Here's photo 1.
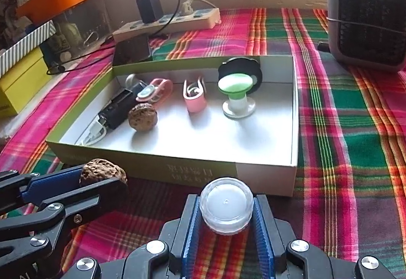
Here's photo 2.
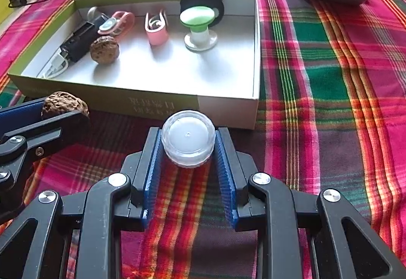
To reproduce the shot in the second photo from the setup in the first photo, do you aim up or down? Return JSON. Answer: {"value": "down"}
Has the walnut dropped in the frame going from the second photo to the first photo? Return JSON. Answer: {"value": "yes"}
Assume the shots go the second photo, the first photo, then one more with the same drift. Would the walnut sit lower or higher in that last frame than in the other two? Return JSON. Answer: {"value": "lower"}
